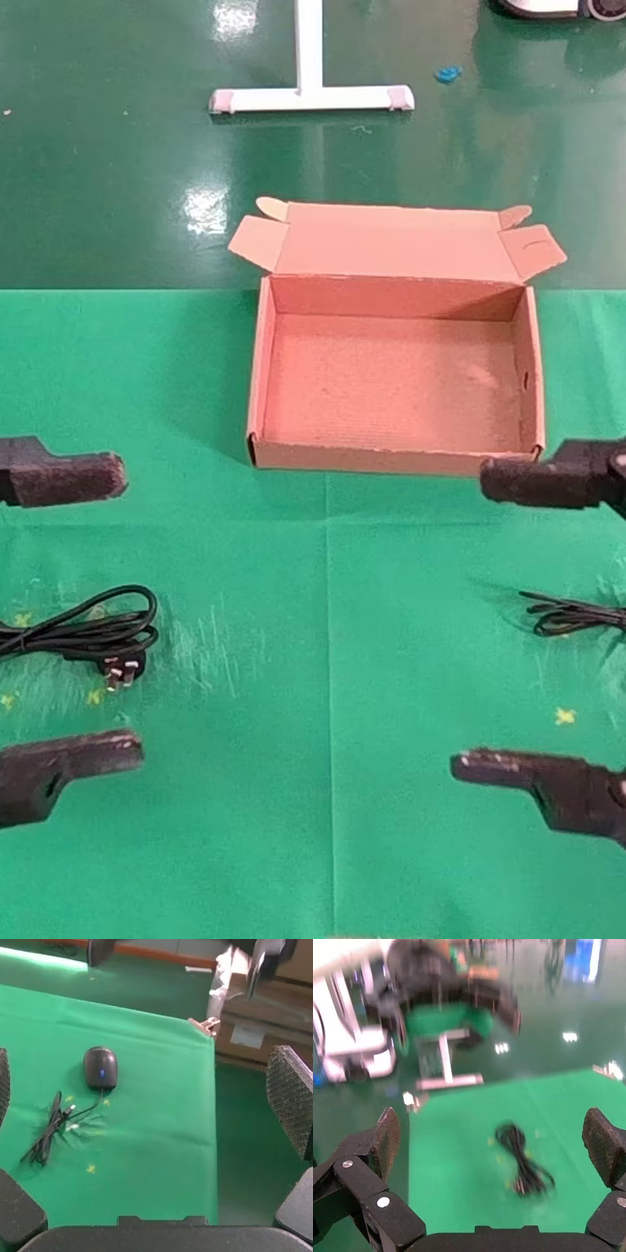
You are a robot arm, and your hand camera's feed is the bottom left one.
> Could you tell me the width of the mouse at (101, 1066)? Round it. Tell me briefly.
A grasp on the mouse at (101, 1066) requires a jaw opening of about 5 centimeters.
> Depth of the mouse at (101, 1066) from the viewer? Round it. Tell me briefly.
The mouse at (101, 1066) appears at a camera distance of 55 centimeters.
